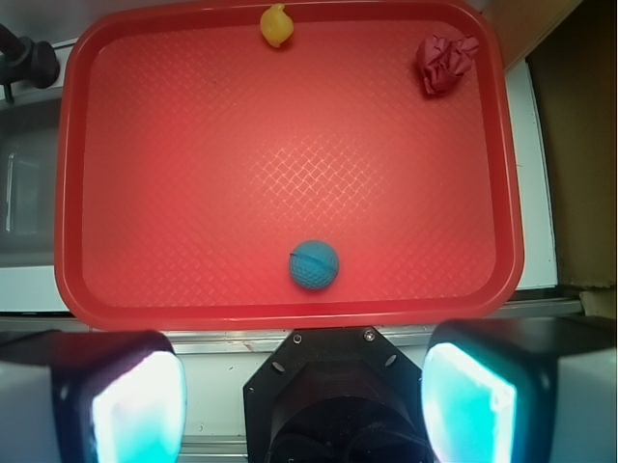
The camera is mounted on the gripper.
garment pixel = Not in the image
